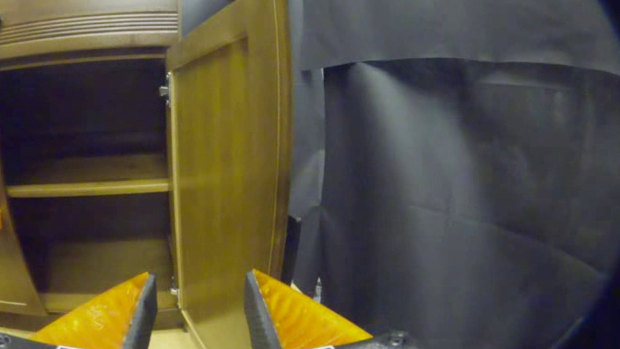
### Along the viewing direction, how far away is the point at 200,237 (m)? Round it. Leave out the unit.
0.31

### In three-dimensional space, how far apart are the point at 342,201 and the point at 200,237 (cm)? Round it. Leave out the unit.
76

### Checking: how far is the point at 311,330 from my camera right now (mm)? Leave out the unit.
97

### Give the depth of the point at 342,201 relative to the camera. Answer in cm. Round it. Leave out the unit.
103

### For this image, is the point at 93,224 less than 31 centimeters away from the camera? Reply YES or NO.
NO

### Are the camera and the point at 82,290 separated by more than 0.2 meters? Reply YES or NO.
YES

